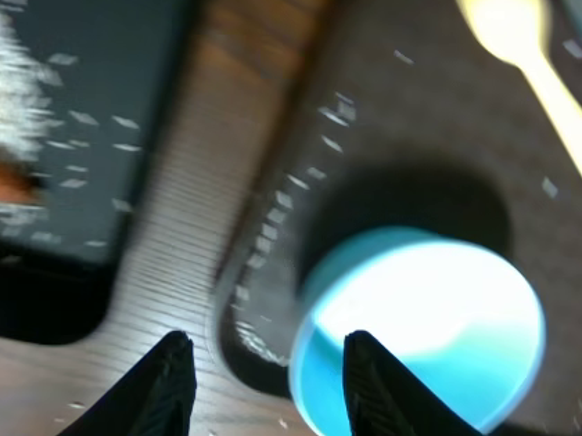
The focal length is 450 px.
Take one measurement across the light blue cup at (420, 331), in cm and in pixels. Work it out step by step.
Physical size ≈ 11.5 cm
Opposite edges: (296, 341), (543, 322)
Apparent size = √((543 - 296)² + (341 - 322)²) = 248 px
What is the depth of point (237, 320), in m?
0.241
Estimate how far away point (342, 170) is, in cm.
22.2
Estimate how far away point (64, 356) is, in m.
0.239
